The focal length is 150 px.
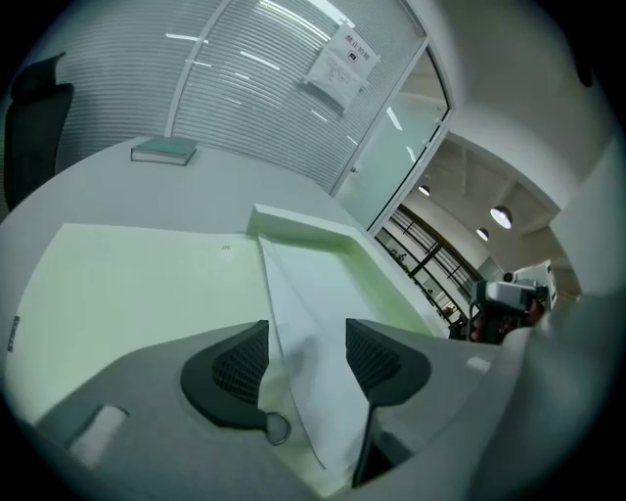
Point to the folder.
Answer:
(128, 285)

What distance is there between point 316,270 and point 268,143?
31.25 inches

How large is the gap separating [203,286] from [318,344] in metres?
0.139

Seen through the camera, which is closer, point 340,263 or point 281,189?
point 340,263

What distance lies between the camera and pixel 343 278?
262 millimetres

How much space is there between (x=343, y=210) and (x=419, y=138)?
5.084ft

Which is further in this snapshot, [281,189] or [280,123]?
[280,123]

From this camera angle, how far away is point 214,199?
267mm

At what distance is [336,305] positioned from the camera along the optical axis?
20.5 centimetres

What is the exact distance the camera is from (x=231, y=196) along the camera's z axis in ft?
1.000

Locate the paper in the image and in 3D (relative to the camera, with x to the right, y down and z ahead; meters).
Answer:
[314, 293], at (0.005, 0.062, 0.205)

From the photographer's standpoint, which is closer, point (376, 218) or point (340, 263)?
point (340, 263)

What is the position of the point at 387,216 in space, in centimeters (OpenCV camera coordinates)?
(94.7, -40.4, 167.7)

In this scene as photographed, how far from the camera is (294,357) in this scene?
0.124 m

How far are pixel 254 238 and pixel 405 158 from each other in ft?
6.089

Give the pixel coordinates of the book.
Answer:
[163, 149]

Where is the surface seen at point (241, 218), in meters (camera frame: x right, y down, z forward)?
(-0.131, -0.058, 0.260)

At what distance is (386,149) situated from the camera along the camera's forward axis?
4.042 ft

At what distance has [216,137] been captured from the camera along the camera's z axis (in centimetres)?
54.7

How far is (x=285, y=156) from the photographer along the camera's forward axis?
0.780 meters
